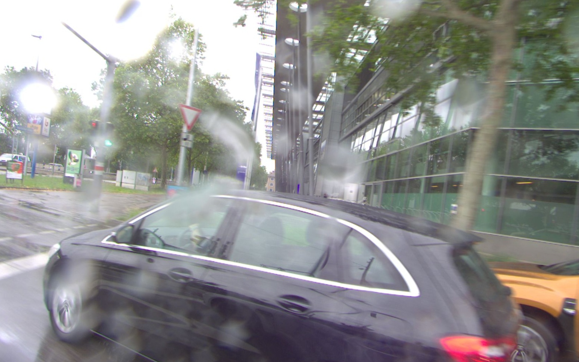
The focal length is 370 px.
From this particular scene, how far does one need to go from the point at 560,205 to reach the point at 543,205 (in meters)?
0.57

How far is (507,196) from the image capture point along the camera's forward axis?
15.6 m

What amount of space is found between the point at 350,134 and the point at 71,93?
6614 centimetres

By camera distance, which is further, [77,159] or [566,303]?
[77,159]

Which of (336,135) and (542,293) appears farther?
(336,135)

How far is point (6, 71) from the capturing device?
70.0 m

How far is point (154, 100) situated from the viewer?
35.9 metres

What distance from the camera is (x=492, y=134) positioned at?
7.66 meters

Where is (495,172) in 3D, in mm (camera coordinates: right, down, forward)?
(8950, -358, 15883)

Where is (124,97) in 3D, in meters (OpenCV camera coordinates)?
(-14.73, -7.11, 34.20)

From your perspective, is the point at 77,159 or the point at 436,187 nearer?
the point at 77,159

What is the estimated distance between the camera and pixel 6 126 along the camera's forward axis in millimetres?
67142

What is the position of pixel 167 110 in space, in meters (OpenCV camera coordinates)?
(-12.94, -7.19, 40.35)

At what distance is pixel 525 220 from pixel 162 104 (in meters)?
35.3

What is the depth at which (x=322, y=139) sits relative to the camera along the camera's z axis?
195 feet

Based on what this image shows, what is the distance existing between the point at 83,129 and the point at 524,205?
83802 mm

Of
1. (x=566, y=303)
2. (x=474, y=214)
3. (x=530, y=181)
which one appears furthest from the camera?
(x=530, y=181)

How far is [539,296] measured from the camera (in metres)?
3.87

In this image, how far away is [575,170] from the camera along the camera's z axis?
567 inches

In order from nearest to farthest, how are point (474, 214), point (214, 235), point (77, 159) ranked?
point (214, 235) → point (474, 214) → point (77, 159)

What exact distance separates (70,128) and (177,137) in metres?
44.2

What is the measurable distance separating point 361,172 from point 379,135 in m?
5.76

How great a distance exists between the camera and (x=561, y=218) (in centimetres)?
1446
